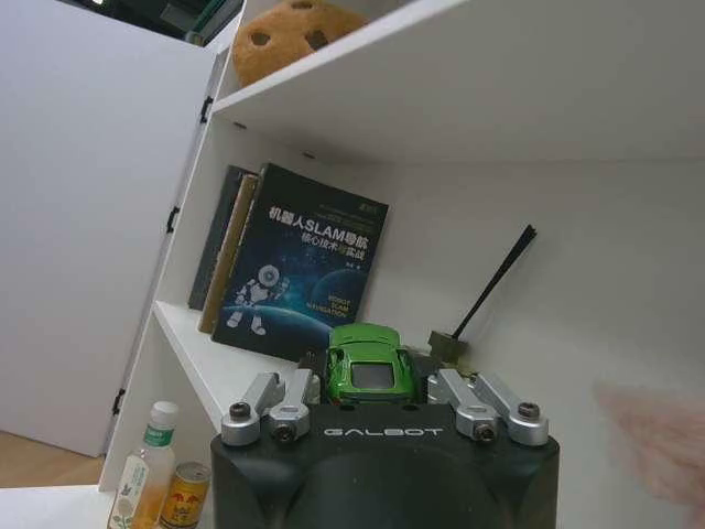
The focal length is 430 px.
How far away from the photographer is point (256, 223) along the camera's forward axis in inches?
15.96

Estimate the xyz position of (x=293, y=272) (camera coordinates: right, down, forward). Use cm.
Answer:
(-5.2, 0.4, 41.9)

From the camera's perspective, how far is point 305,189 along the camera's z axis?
1.376ft

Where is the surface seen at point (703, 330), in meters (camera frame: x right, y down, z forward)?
(0.161, 0.028, 0.193)

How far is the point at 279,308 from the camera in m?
0.412

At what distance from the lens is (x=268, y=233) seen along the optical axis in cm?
40.9

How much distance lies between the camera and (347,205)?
43.4 centimetres

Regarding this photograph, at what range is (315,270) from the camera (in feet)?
1.408

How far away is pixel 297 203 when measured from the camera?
16.41 inches

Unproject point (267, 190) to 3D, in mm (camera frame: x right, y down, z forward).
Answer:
(-75, -73, 404)

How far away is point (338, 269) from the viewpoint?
437mm

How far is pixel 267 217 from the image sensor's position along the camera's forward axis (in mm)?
407
